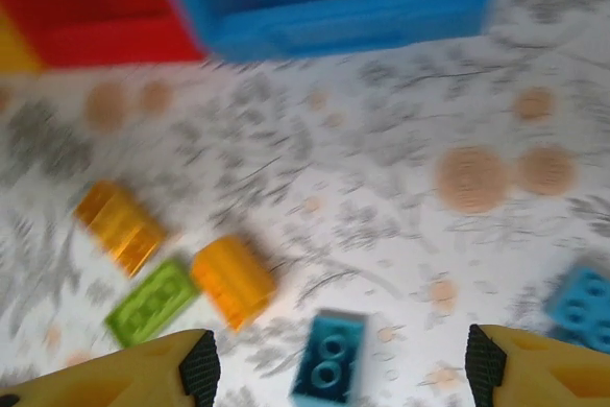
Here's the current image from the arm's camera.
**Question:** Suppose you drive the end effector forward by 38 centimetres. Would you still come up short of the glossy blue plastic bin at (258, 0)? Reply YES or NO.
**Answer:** NO

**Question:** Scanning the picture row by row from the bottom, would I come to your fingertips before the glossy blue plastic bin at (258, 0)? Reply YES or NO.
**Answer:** YES

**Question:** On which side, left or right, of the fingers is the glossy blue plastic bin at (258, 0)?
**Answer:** left

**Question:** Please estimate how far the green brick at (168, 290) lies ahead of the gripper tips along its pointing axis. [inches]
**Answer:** around 5.6 inches

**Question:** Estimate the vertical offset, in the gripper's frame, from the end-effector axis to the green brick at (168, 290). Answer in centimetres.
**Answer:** 9.8 centimetres down

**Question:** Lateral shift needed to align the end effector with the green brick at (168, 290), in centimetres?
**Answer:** 10.9 centimetres to the left

